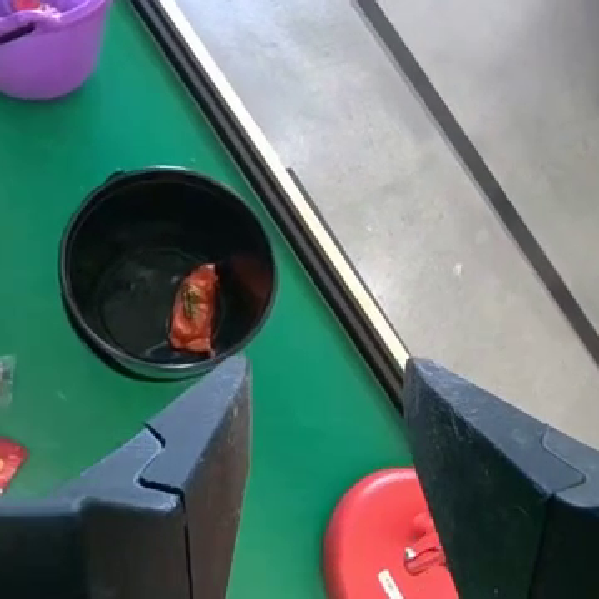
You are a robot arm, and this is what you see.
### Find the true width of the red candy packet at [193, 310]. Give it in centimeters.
3.4 cm

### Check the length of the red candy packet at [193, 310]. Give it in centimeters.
7.0 cm

